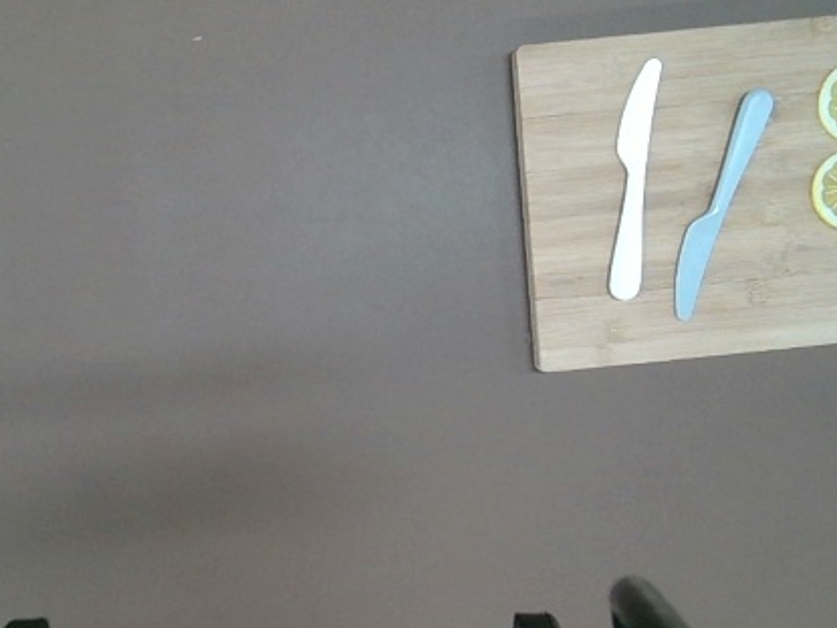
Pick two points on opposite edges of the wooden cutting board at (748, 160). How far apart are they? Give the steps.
Real size ≈ 23.8 cm
Edges: (736, 27), (766, 349)
Size in pixels = sqrt((766 - 736)^2 + (349 - 27)^2) = 323 px
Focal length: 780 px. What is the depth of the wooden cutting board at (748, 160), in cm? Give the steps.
Depth = focal length * real size / size in pixels = 780 * 23.8 / 323 = 57.5 cm
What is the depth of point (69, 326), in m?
0.589
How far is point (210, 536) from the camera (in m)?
0.607
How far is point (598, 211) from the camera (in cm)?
57.2
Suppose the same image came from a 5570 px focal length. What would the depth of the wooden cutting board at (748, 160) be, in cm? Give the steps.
Depth = focal length * real size / size in pixels = 5570 * 23.8 / 323 = 410.4 cm
